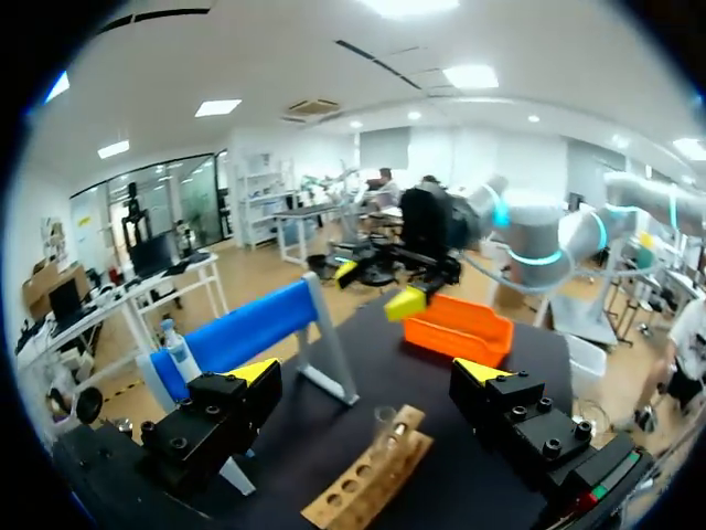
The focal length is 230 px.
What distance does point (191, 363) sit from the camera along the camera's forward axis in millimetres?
191

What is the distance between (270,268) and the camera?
126.97 inches

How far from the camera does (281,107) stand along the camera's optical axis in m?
3.087

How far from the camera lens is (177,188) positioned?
3827 millimetres

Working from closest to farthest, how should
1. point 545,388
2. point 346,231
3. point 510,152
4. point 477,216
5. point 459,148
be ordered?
point 477,216
point 545,388
point 346,231
point 510,152
point 459,148

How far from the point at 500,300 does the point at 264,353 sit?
90.28 inches

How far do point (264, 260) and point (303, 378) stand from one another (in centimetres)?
350.1

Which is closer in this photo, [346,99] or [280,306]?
[280,306]

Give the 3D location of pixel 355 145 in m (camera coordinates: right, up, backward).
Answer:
(-0.233, 3.777, -6.053)

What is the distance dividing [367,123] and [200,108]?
12.333ft

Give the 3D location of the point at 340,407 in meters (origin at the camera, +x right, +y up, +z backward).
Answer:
(-0.048, -0.269, -0.421)

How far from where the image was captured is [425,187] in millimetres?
259

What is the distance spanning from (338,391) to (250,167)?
477.5cm

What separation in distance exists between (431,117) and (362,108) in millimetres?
1500

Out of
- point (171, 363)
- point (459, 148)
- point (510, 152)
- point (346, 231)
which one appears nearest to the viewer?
point (171, 363)

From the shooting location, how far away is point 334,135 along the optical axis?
5.473 metres

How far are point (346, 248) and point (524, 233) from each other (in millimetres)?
2643

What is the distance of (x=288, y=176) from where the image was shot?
4.735m

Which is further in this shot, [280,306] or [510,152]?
[510,152]

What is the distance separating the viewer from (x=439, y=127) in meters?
4.431

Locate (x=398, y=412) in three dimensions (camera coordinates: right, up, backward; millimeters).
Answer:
(69, -272, -406)

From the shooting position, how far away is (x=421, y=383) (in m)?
0.470

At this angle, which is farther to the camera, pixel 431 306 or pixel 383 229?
pixel 383 229
